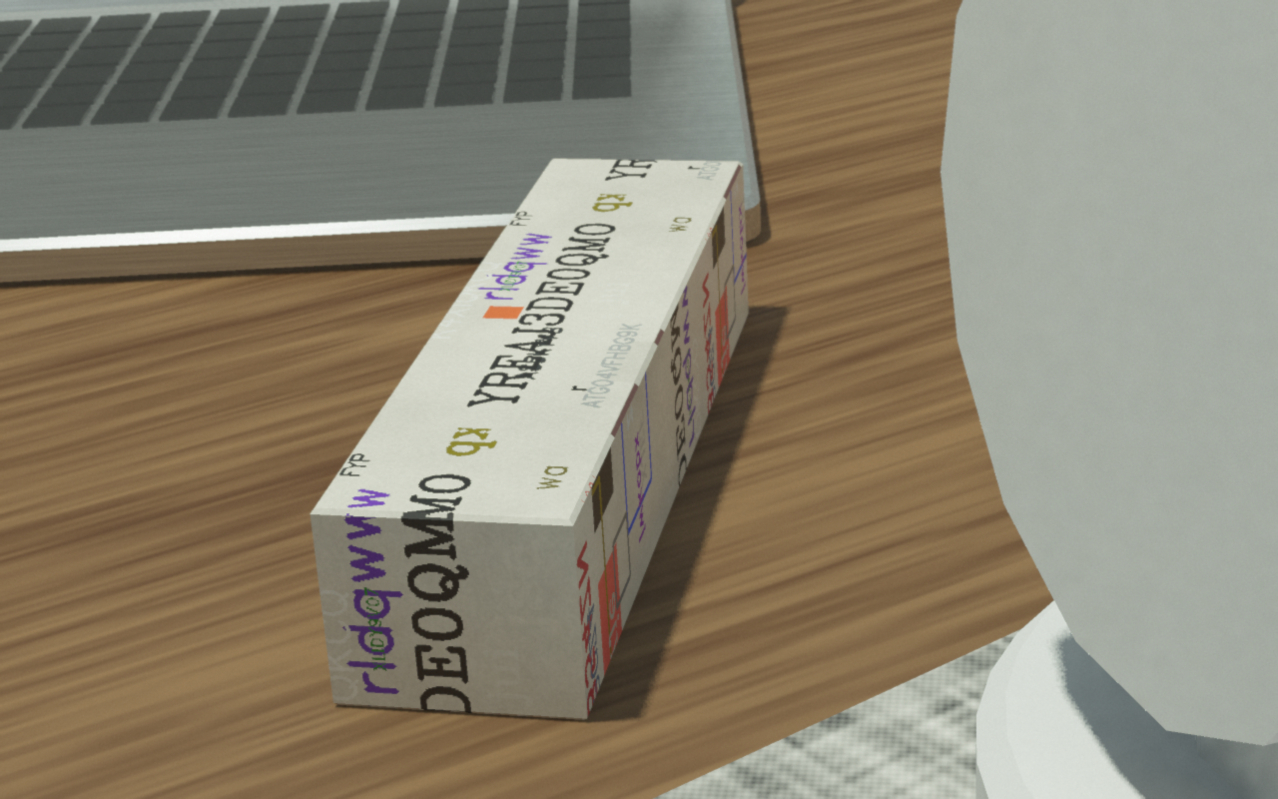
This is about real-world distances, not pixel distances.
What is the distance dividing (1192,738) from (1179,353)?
0.244 feet

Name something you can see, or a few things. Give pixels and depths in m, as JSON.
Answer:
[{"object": "box", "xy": [536, 446], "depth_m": 0.408}]

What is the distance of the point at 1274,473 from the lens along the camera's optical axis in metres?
0.253

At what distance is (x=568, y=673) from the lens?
395mm

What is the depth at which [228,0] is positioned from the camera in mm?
782

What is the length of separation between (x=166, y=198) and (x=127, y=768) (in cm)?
24.6

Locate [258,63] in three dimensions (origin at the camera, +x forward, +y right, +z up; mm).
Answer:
(711, -112, 99)

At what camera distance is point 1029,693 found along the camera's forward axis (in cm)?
33.3

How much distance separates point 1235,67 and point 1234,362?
3.2 centimetres

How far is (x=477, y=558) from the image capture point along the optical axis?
389 mm

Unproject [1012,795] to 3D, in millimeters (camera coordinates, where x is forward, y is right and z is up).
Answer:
(314, 48, -51)

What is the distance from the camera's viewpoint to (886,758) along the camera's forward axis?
384 millimetres

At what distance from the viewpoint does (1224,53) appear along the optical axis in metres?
0.247

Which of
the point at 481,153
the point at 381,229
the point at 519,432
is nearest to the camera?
the point at 519,432

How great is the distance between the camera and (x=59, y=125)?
2.193 ft

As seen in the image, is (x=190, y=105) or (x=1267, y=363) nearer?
(x=1267, y=363)

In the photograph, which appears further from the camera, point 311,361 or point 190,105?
point 190,105

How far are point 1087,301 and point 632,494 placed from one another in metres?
0.154
